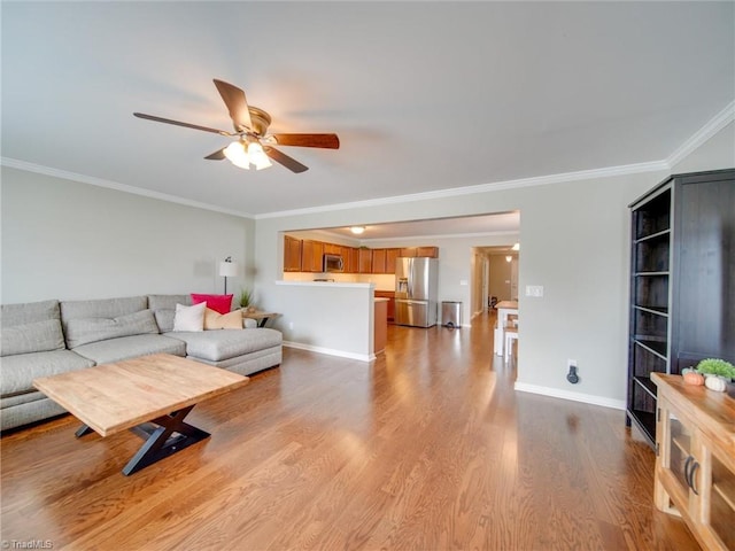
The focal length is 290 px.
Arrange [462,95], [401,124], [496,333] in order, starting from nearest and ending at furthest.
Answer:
[462,95]
[401,124]
[496,333]

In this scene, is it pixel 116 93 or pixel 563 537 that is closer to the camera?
pixel 563 537

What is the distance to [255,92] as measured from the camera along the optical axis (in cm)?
171

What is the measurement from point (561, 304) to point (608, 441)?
4.13 feet

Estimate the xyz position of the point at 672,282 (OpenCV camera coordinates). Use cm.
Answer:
(181, 4, 170)

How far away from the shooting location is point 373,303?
4.35 m

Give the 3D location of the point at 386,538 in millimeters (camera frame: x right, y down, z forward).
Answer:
(91, 1267, 1380)

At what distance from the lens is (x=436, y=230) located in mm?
6559

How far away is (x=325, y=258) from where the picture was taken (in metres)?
6.71

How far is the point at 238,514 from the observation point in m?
1.50

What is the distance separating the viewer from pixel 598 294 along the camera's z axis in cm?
284

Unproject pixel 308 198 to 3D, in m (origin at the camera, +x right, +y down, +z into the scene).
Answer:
(-0.85, -1.11, 4.11)

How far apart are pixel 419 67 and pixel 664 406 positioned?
7.40 feet

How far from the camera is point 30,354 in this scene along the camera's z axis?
262 cm

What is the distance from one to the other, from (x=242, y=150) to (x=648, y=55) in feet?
7.26

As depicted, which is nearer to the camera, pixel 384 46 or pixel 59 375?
pixel 384 46

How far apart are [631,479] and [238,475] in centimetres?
245

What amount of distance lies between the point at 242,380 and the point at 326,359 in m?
2.27

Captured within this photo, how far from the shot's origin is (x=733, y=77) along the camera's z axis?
60.1 inches

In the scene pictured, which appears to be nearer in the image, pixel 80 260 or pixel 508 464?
pixel 508 464

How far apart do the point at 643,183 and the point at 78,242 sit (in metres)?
6.07

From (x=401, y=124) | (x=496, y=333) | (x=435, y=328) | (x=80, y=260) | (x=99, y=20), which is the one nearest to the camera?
(x=99, y=20)

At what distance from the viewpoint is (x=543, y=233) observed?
3.07 m
